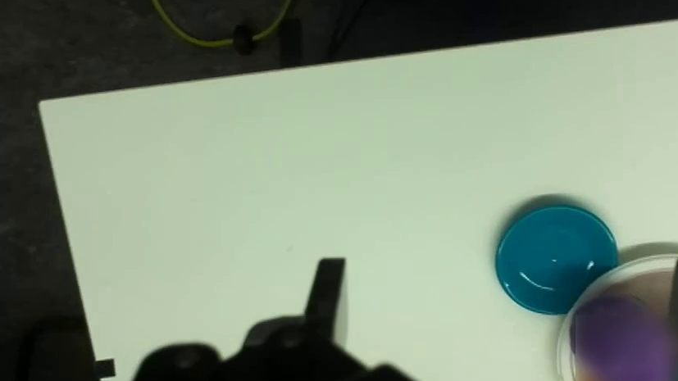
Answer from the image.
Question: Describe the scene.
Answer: A pale tabletop is seen from above against a dark floor, with a teal dish on its right side. Beside the dish, at the lower right, is a pale-rimmed round container with a blurry purple item at it. Dark, blurry gripper parts show along the bottom, and a yellow-green cable lies beyond the table's edge at the top.

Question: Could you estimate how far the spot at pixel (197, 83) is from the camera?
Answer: approximately 523 millimeters

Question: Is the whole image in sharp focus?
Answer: No, it is rather soft, and the dark parts at the bottom and the purple item are blurry.

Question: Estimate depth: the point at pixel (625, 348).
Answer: approximately 435 millimeters

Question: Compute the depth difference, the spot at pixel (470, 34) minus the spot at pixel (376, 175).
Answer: approximately 752 millimeters

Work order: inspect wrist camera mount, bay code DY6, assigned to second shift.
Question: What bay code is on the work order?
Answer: DY6

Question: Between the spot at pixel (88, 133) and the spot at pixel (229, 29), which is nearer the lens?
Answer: the spot at pixel (88, 133)

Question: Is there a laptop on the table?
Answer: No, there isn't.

